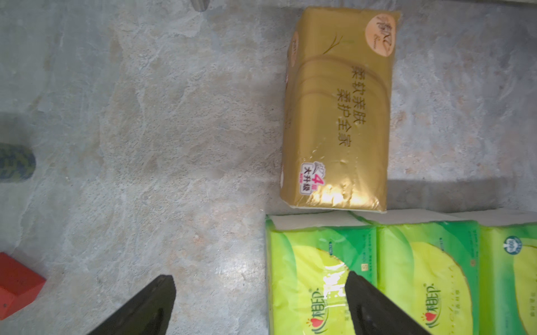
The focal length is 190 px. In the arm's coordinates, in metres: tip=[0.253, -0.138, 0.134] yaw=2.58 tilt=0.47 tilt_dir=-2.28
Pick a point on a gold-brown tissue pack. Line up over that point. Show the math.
Gold-brown tissue pack: pixel (342, 47)
Where the gripper would land: (254, 219)
Error right in the picture ~ 0.068 m
Error up in the picture ~ 0.146 m
Picture right, in the arm's axes = (cos(yaw), sin(yaw)) = (cos(2.58), sin(2.58)) = (-0.846, 0.533)
Picture up, in the arm's axes = (-sin(yaw), cos(yaw)) = (-0.533, -0.846)
Move = error right * picture right + error up * picture up = 0.068 * (-0.846, 0.533) + 0.146 * (-0.533, -0.846) = (-0.135, -0.087) m
New position = tip + move = (0.253, -0.138) + (-0.135, -0.087) = (0.118, -0.225) m
Length of the move = sqrt((-0.135)**2 + (-0.087)**2) = 0.161 m
Lined up already (within 0.02 m)? 0.161 >= 0.02, so no
